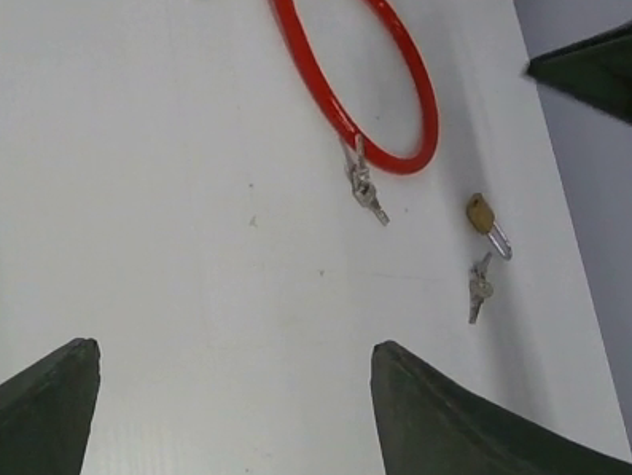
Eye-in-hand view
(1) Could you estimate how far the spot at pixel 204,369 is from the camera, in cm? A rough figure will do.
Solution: 31cm.
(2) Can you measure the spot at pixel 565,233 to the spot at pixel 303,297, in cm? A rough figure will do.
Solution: 48cm.
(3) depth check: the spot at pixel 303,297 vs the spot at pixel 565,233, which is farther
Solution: The spot at pixel 565,233.
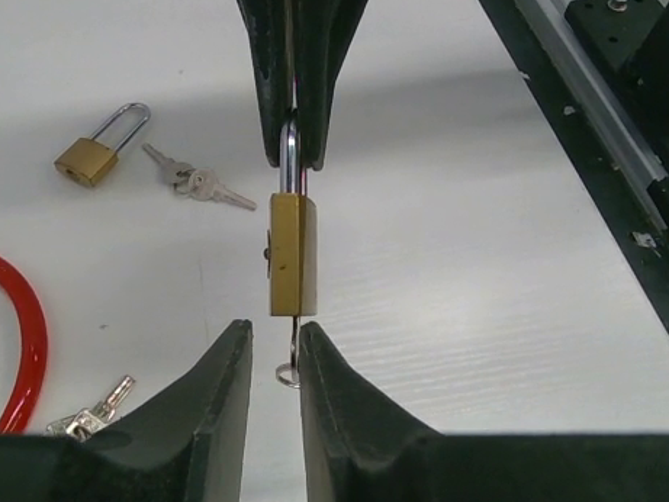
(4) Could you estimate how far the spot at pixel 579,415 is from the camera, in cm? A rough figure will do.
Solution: 28cm.
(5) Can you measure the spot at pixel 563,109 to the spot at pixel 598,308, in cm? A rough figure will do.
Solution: 17cm.
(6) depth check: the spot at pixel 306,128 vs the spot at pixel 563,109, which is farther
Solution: The spot at pixel 563,109.
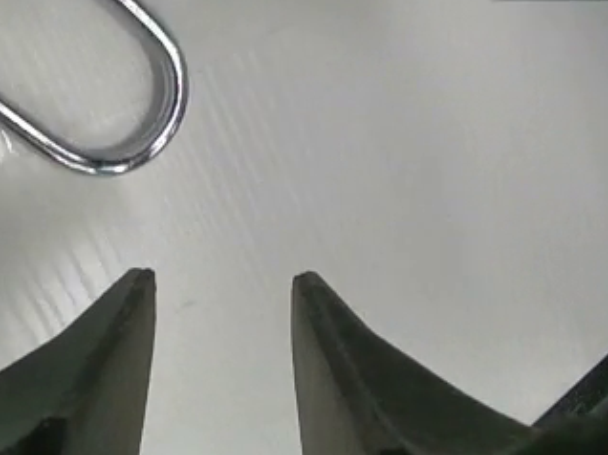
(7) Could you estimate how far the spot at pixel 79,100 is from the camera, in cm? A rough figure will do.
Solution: 18cm.
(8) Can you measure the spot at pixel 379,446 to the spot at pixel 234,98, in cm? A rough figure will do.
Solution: 15cm.
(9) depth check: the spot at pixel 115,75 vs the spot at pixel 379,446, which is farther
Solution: The spot at pixel 115,75.
